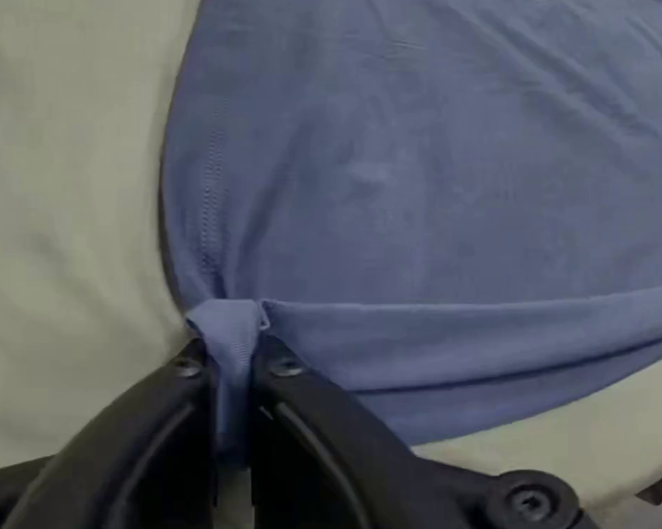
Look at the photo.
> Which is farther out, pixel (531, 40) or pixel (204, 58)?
Pixel (531, 40)
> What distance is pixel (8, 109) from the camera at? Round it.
12 cm
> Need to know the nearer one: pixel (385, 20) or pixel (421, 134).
Pixel (421, 134)
